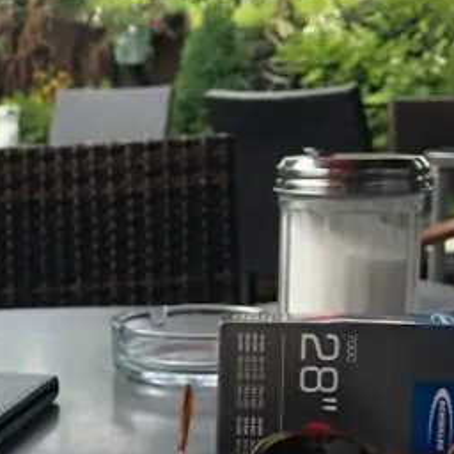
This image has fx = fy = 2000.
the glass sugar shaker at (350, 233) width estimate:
7 centimeters
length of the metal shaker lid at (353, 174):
7 centimeters
